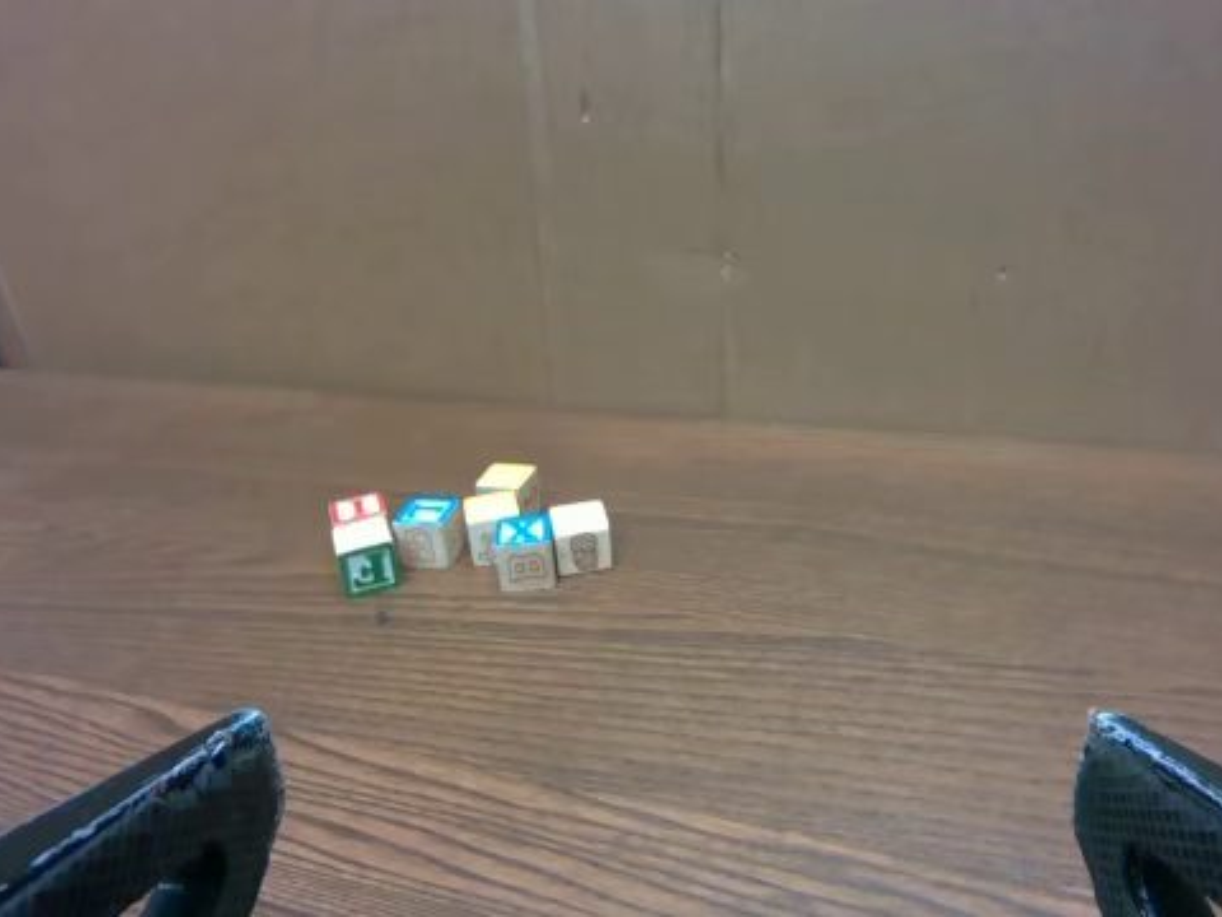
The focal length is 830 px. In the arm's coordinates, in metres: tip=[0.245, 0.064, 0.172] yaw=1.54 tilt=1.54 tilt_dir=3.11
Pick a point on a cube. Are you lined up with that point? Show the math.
Cube: at (523, 548)
Where the gripper would land, going straight down: below the picture
Offset right in the picture ≈ -0.089 m
Offset up in the picture ≈ 0.302 m
Picture right, in the arm's axes = (cos(yaw), sin(yaw)) = (cos(1.54), sin(1.54)) = (0.031, 1.000)
Picture up, in the arm's axes = (-sin(yaw), cos(yaw)) = (-1.000, 0.031)
Move = offset right * picture right + offset up * picture up = -0.089 * (0.031, 1.000) + 0.302 * (-1.000, 0.031) = (-0.305, -0.080) m
New position = tip + move = (0.245, 0.064) + (-0.305, -0.080) = (-0.060, -0.016) m
Distance to move = sqrt((-0.305)^2 + (-0.080)^2) = 0.315 m
Lined up (within 0.02 m)? 0.315 >= 0.02, so no
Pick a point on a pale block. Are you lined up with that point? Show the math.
Pale block: at (507, 475)
Where the gripper would land, going straight down: below the picture
Offset right in the picture ≈ -0.112 m
Offset up in the picture ≈ 0.385 m
Picture right, in the arm's axes = (cos(yaw), sin(yaw)) = (cos(1.54), sin(1.54)) = (0.031, 1.000)
Picture up, in the arm's axes = (-sin(yaw), cos(yaw)) = (-1.000, 0.031)
Move = offset right * picture right + offset up * picture up = -0.112 * (0.031, 1.000) + 0.385 * (-1.000, 0.031) = (-0.388, -0.100) m
New position = tip + move = (0.245, 0.064) + (-0.388, -0.100) = (-0.143, -0.036) m
Distance to move = sqrt((-0.388)^2 + (-0.100)^2) = 0.401 m
Lined up (within 0.02 m)? 0.401 >= 0.02, so no
